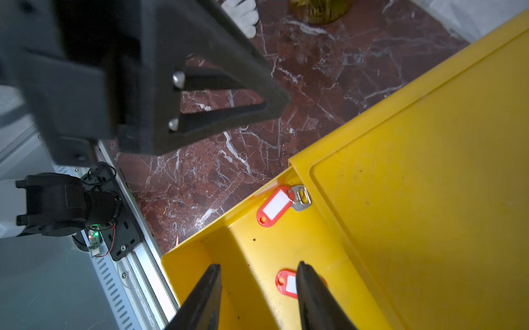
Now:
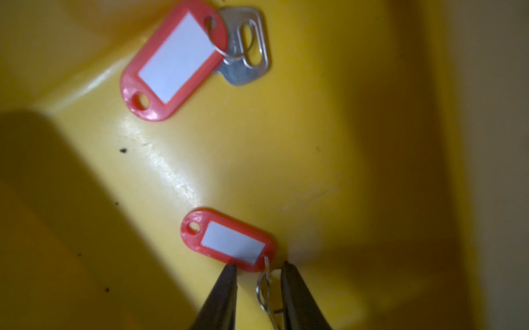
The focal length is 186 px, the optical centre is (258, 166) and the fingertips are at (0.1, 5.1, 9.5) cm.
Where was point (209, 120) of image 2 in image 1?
[288, 225]
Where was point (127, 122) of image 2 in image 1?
[257, 228]
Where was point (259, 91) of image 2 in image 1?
[307, 213]
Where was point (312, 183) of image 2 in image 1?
[341, 255]
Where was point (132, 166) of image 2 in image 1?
[257, 247]
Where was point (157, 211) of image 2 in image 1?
[265, 269]
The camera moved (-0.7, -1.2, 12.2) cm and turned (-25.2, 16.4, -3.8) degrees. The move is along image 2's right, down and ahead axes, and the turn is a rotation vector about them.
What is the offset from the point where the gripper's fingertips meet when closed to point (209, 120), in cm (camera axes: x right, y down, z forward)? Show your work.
Match in image 1: (288, 225)
Lens distortion: small
Corrected for the turn = (288, 225) rotated by (25.2, -16.4, 3.8) degrees = (232, 141)
Disparity in x = 232 − 209 = 23 px
Pixels from centre = 232 − 258 = -26 px
Depth = (focal length × move right − pixels from centre × move ahead) / disparity = (186 × (-0.7) − (-26) × 12.2) / 23 = (-130.2 − (-317.2)) / 23 = 187 / 23 = 8.1 cm
Right of the camera = (x − centre x) × depth / focal length = (209 − 258) × 8.1 / 186 = -2.1 cm
Down from the camera = (y − centre y) × depth / focal length = (120 − 166) × 8.1 / 186 = -2.0 cm
Offset = (right, down, depth) − fingertips = (-2.1, -2.0, 8.1) − (0.1, 5.1, 9.5) = (-2.2, -7.1, -1.4) cm
Between the fingers? no
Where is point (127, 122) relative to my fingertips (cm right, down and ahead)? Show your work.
Match in image 1: (257, 228)
Lens distortion: small
Corrected for the turn = (257, 228) rotated by (25.2, -16.4, 3.8) degrees = (201, 142)
Disparity in x = 201 − 127 = 74 px
Pixels from centre = 201 − 258 = -57 px
Depth = (focal length × move right − pixels from centre × move ahead) / disparity = (186 × (-0.7) − (-57) × 12.2) / 74 = (-130.2 − (-695.4)) / 74 = 565.2 / 74 = 7.6 cm
Right of the camera = (x − centre x) × depth / focal length = (127 − 258) × 7.6 / 186 = -5.4 cm
Down from the camera = (y − centre y) × depth / focal length = (122 − 166) × 7.6 / 186 = -1.8 cm
Offset = (right, down, depth) − fingertips = (-5.4, -1.8, 7.6) − (0.1, 5.1, 9.5) = (-5.5, -6.9, -1.9) cm
Between the fingers? no
